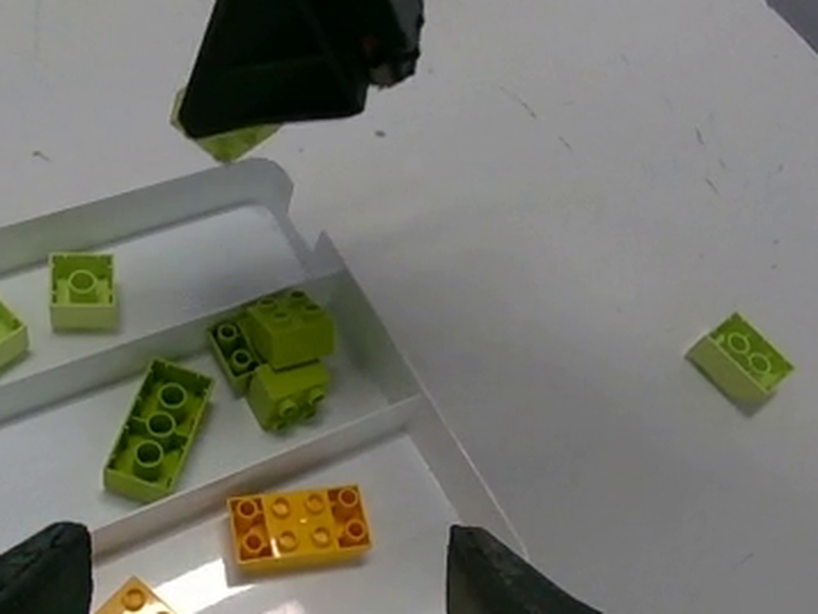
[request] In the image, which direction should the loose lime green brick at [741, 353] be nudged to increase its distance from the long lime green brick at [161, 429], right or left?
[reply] right
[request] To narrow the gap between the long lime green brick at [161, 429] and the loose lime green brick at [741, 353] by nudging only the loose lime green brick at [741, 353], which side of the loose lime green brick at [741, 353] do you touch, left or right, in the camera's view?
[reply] right
